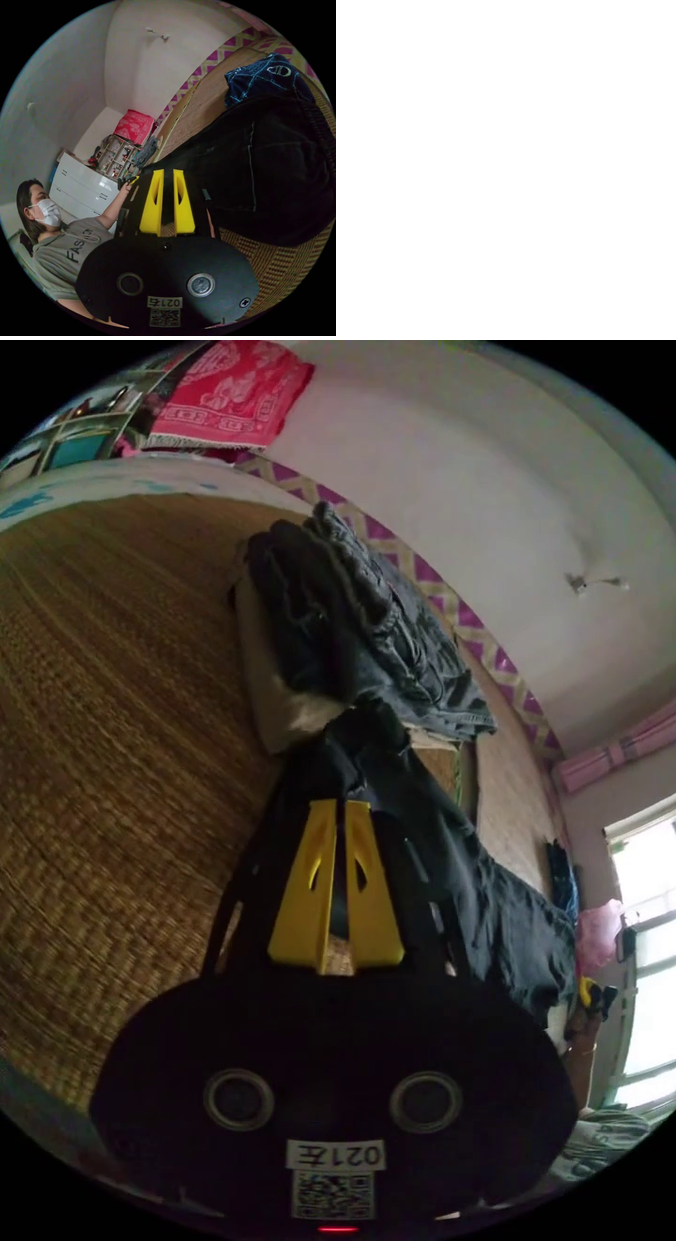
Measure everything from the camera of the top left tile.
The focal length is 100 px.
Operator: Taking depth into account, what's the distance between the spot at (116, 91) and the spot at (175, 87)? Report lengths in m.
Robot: 2.00 m
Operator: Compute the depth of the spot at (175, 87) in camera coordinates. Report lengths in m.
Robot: 1.80 m
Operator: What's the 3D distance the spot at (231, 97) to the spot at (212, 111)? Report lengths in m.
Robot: 0.22 m
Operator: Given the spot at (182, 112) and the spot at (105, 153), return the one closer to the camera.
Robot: the spot at (182, 112)
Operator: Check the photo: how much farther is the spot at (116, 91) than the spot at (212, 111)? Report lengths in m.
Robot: 1.86 m
